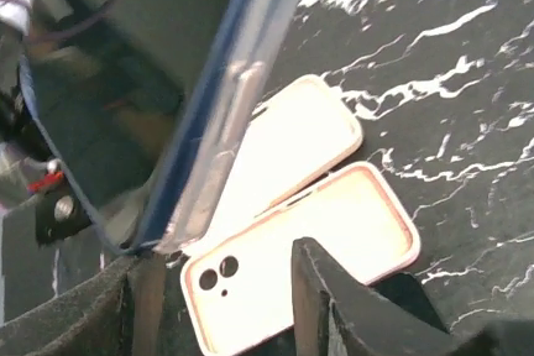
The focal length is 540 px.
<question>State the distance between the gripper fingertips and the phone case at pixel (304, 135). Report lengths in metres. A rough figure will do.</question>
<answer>0.25 m from the fingertips.</answer>
